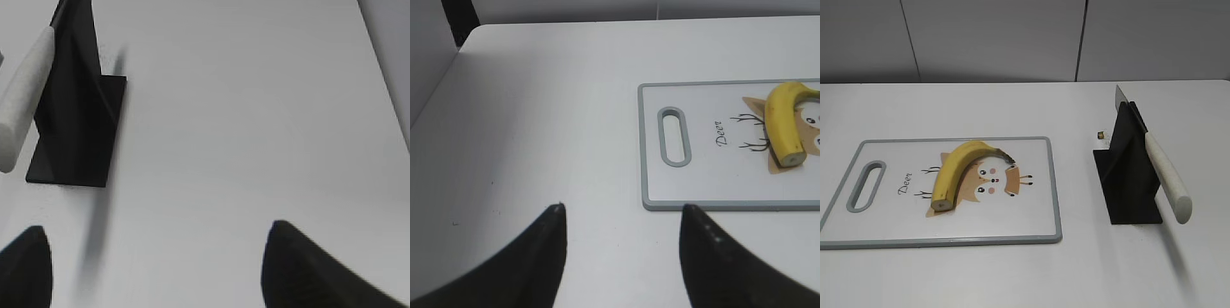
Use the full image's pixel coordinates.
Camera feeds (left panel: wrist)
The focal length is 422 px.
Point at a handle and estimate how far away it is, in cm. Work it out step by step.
Pixel: (23, 85)
Edges: (4, 91), (38, 104)
Span in the image = √((38 - 4)² + (104 - 91)²) = 36 px
Physical span ≈ 2.3 cm
Distance from the camera = focal length · physical span / span in the image = 422 · 2.3 / 36 = 27.0 cm
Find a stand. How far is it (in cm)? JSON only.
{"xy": [80, 108], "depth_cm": 40.6}
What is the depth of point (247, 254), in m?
0.37
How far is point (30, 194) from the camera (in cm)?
40.7
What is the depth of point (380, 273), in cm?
36.4
